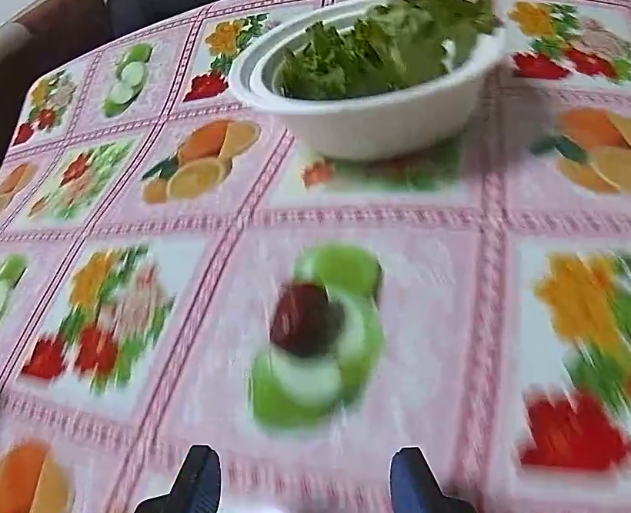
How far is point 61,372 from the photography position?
0.691 ft

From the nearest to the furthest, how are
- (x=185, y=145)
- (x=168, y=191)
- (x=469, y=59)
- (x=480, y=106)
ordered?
(x=469, y=59), (x=480, y=106), (x=168, y=191), (x=185, y=145)

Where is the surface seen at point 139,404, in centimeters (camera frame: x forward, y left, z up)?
(18.3, 7.4, -6.1)

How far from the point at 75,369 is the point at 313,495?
14.0cm

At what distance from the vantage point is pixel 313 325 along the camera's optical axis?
0.563 ft

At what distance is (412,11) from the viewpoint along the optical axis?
21.0cm

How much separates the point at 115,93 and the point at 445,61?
1.040 ft

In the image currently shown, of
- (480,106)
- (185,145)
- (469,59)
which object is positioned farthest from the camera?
(185,145)

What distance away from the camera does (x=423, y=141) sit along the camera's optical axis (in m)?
0.226

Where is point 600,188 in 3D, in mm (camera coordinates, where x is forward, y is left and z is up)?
(192, -132, 37)

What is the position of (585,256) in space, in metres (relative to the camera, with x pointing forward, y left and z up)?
(0.170, -0.108, 0.004)

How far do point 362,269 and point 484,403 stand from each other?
0.077 metres

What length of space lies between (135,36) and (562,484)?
1.645 feet

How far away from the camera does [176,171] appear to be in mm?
305

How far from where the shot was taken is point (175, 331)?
0.672ft

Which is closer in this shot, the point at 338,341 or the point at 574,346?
the point at 574,346

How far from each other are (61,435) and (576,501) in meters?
0.208

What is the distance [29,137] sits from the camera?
43.8 cm

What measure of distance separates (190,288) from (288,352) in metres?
0.069

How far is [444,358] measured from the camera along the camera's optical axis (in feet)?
0.519

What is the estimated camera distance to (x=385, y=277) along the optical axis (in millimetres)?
190

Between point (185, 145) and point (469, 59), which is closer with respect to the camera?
point (469, 59)

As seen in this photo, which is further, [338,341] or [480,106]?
[480,106]
